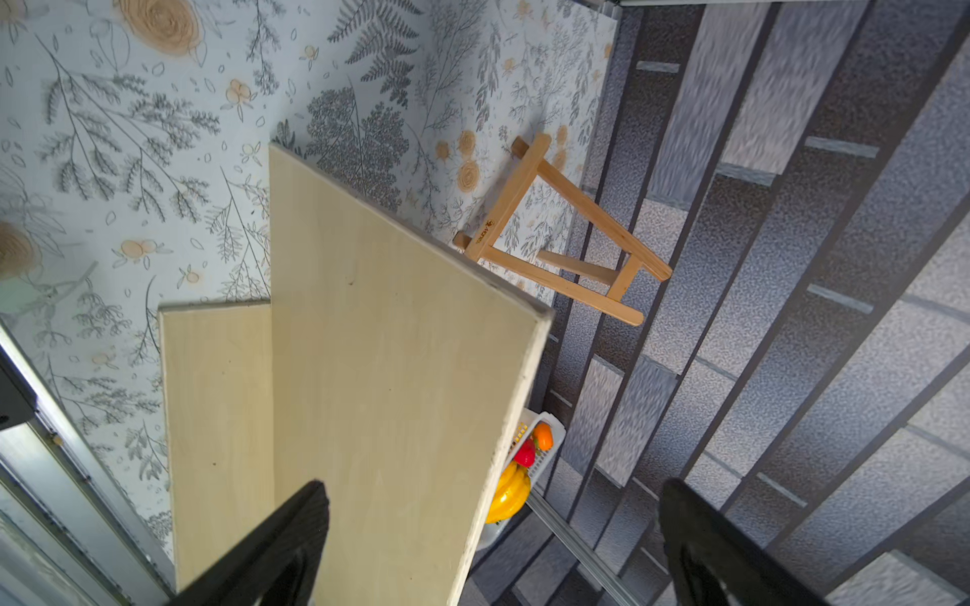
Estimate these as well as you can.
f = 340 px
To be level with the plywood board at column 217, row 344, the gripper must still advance twenty-two centimetres.
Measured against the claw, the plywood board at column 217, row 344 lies left.
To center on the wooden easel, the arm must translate left.
